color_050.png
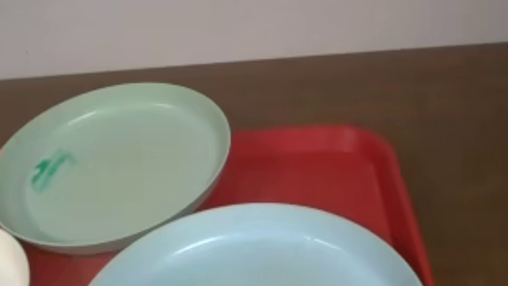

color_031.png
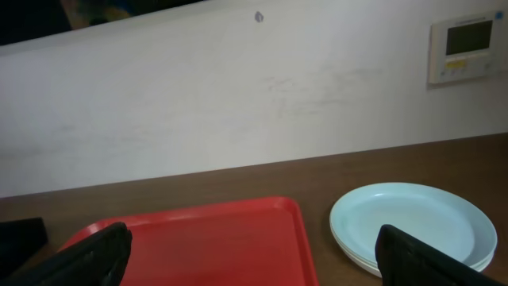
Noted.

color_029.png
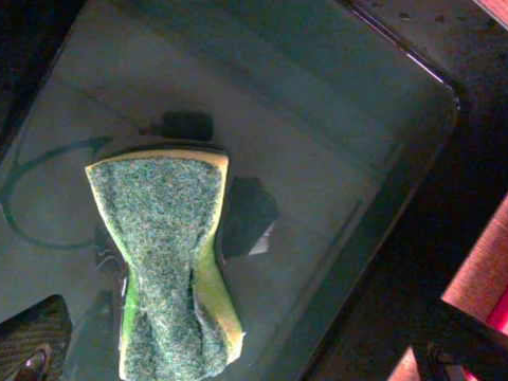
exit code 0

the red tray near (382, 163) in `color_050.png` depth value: 40.5 centimeters
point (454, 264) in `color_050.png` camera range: 33.3 centimeters
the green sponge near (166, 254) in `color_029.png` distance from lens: 12.6 centimeters
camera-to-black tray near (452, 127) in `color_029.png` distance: 17.5 centimeters
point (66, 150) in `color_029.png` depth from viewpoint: 14.1 centimeters
